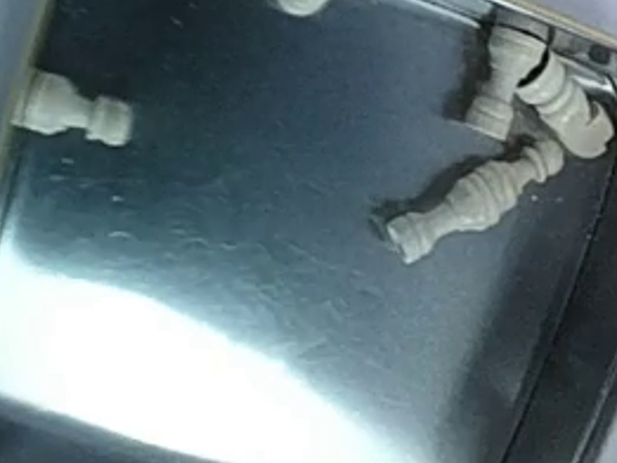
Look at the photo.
Question: which one is more distant the point at <535, 38> or the point at <341, 428>
Answer: The point at <341, 428>, it's more distant.

Question: Please report the distance between the lens and the point at <518, 90>. In centimeters, please.
Answer: Maybe 23.2 cm.

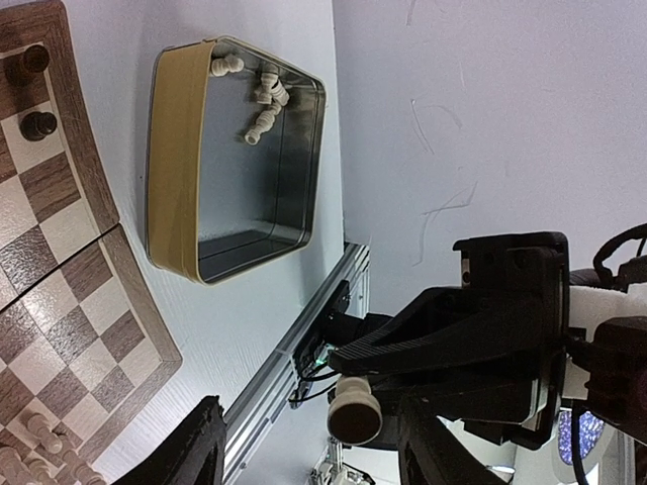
Question: which one is more distant the point at <523, 97> or the point at <461, 369>
Answer: The point at <523, 97>, it's more distant.

Question: Please report the distance between the lens and the point at <56, 408>. In centimeters, please.
Answer: Maybe 16.1 cm.

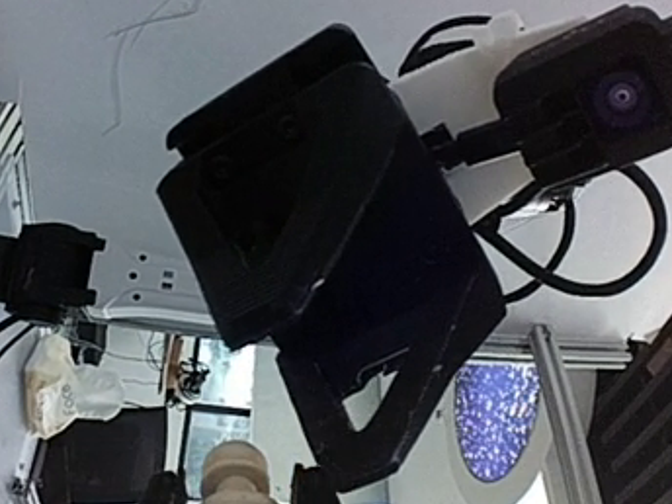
Question: which one is more distant the point at <504, 411> or the point at <204, 225>
Answer: The point at <504, 411>, it's more distant.

Question: Please report the distance between the lens and the point at <463, 446>. In centimeters, please.
Answer: Maybe 358.0 cm.

